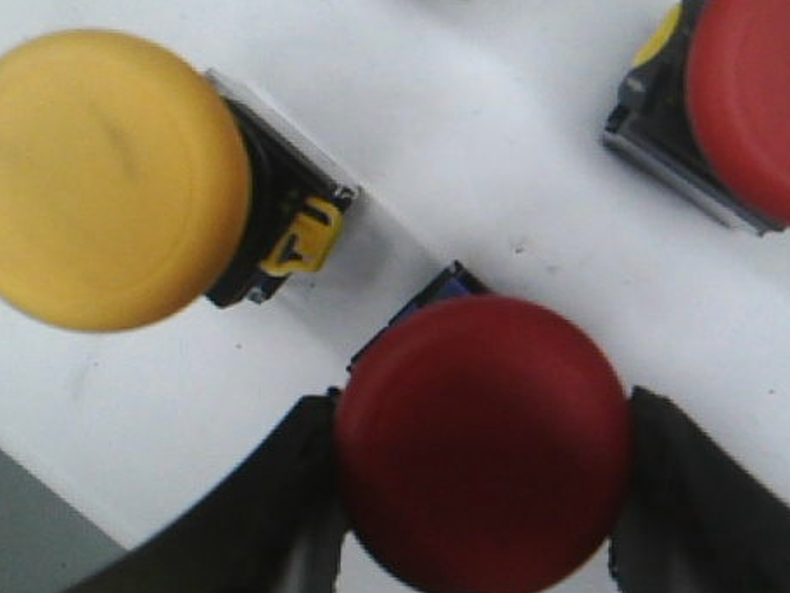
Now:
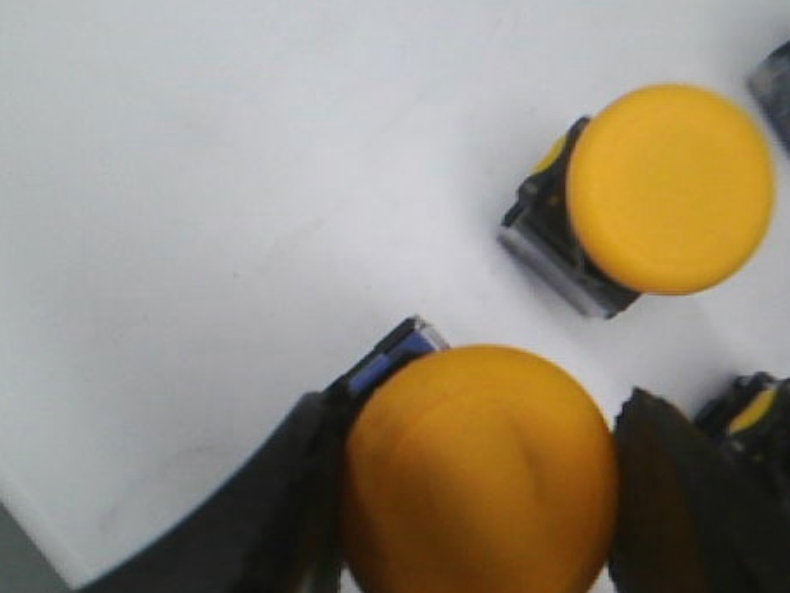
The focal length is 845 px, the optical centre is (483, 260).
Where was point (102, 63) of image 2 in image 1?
out of view
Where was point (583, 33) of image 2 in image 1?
out of view
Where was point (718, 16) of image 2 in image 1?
out of view
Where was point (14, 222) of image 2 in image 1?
out of view
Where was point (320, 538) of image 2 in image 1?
on the gripper
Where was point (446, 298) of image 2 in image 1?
[281, 11]
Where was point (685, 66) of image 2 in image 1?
out of view
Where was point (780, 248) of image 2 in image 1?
out of view
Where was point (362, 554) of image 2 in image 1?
on the gripper
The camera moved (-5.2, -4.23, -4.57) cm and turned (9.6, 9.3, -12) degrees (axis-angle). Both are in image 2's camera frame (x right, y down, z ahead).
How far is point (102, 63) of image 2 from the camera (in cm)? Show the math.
Match in image 1: out of view, so can't triangulate
Depth by eye ≈ 21.1 cm
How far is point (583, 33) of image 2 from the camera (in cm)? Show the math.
Match in image 1: out of view, so can't triangulate
Depth by eye ≈ 23.1 cm
